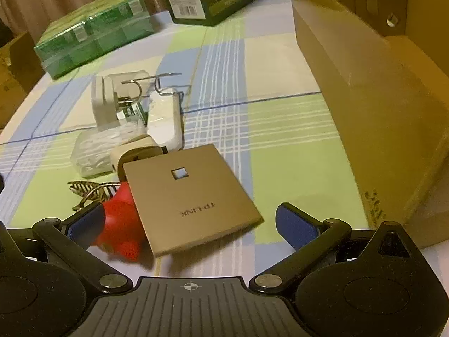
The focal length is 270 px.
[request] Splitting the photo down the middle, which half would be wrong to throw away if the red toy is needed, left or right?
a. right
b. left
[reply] b. left
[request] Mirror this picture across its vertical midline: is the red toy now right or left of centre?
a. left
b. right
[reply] b. right
